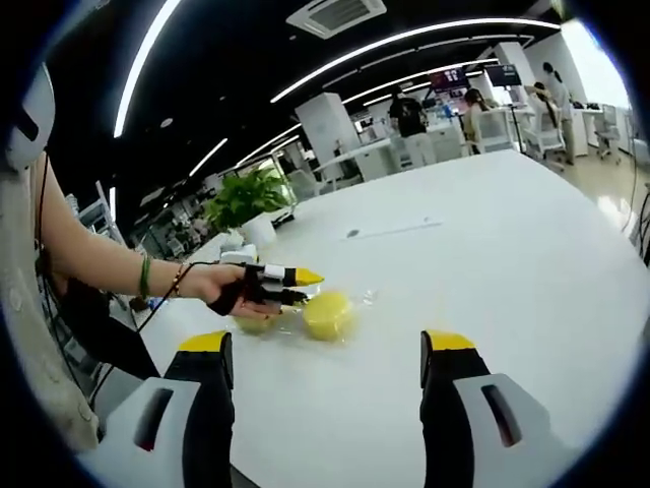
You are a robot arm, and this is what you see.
Operator: Which is closer to where the photo was taken from, the point at x=283, y=315 or the point at x=421, y=129?
Robot: the point at x=283, y=315
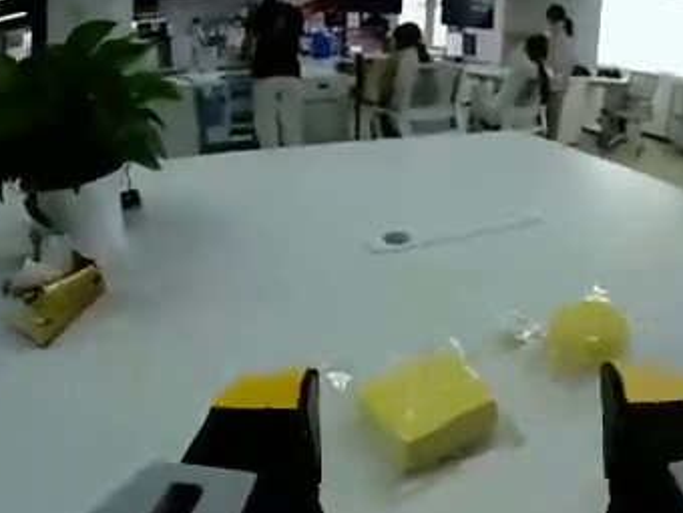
Operator: Which is closer to where the photo was taken from, the point at x=539, y=149 or the point at x=260, y=220?
Robot: the point at x=260, y=220
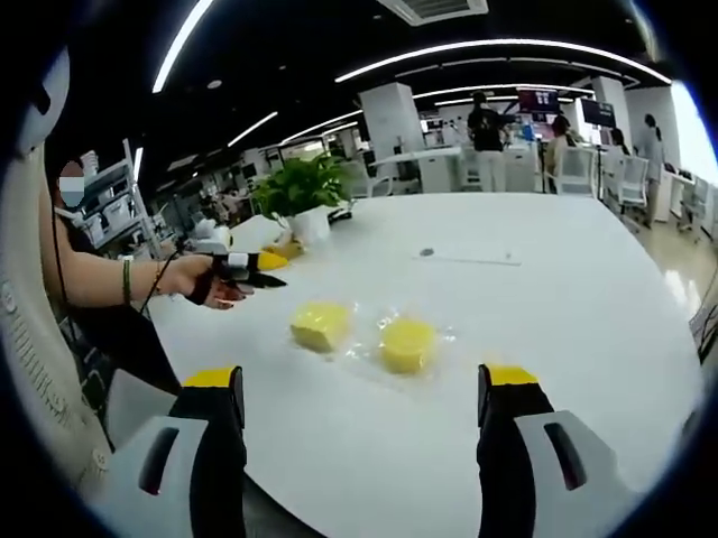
Operator: Which is closer to where the photo was taken from, the point at x=539, y=285 or the point at x=452, y=111?
Robot: the point at x=539, y=285
